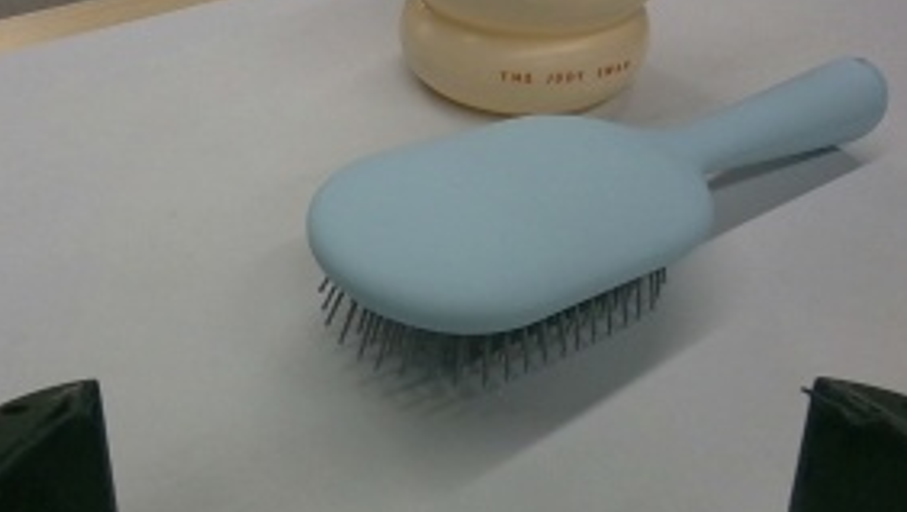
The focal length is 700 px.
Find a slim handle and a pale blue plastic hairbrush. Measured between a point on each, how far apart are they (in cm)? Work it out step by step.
Slim handle: at (818, 111), depth ≈ 24.9 cm
Pale blue plastic hairbrush: at (503, 233), depth ≈ 17.9 cm
Offset in the image plane ≈ 13.6 cm
Depth offset = 24.9 - 17.9 = 7.0 cm
Total distance = √(offset in the image plane² + depth offset²) = √(13.6² + 7.0²) = 15.3 cm
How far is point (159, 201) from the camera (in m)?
0.243
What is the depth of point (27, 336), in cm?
20.0
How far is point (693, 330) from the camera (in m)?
0.207
